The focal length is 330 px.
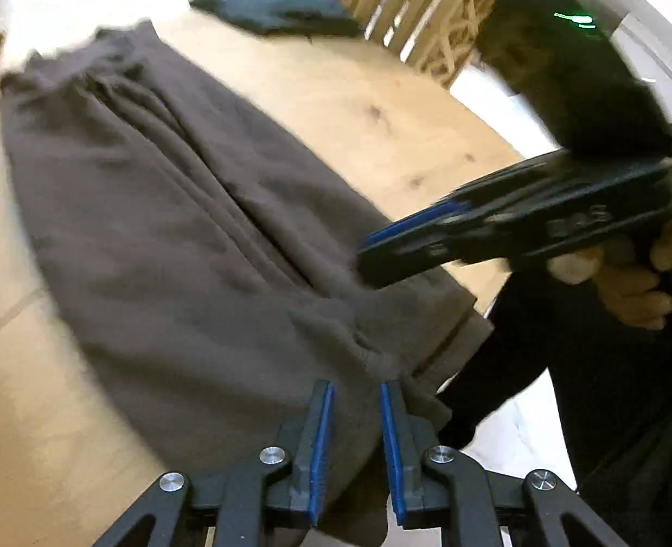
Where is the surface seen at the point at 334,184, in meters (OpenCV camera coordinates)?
(-0.002, -0.074, 0.275)

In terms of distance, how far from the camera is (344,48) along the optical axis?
1.777 feet

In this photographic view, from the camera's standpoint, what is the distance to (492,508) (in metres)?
0.056

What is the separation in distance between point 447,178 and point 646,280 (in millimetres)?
282

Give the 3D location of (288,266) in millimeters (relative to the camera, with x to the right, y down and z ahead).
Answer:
(-33, -5, 231)

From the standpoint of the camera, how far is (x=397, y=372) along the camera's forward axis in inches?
7.85

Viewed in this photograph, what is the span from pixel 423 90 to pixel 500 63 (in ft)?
1.618

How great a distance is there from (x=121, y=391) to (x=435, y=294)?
0.727 feet

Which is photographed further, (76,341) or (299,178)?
(299,178)

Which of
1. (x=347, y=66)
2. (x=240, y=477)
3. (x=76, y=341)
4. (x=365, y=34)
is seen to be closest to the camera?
(x=240, y=477)

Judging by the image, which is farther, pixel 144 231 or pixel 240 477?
pixel 144 231

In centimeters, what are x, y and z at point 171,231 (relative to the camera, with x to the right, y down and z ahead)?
(-11.5, -3.1, 21.3)

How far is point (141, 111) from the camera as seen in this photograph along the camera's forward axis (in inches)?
9.88

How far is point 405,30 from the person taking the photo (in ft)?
1.839

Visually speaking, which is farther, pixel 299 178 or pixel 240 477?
pixel 299 178

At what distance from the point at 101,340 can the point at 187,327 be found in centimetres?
5.9

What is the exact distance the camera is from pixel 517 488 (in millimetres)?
66

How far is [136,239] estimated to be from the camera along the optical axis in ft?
0.662

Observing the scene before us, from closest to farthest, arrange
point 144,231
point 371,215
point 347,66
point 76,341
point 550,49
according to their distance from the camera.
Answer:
1. point 550,49
2. point 76,341
3. point 144,231
4. point 371,215
5. point 347,66

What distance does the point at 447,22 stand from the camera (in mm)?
509

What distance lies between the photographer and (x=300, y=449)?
0.087 meters

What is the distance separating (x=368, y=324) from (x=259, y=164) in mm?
161

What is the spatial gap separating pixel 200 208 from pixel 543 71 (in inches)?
8.90
